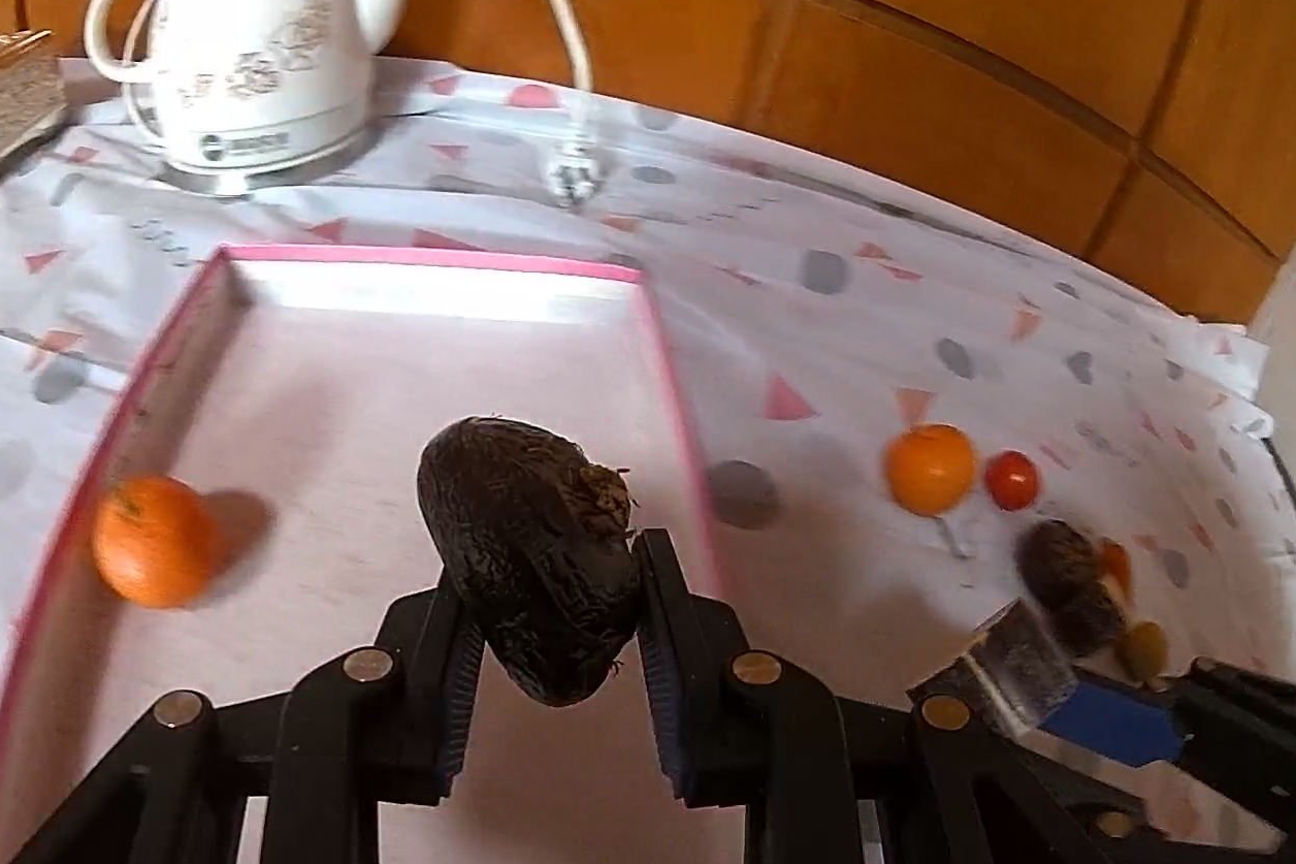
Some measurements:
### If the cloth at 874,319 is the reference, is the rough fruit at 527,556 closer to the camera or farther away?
closer

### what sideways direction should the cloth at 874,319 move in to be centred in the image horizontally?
left

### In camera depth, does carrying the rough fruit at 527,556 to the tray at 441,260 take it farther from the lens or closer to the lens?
farther

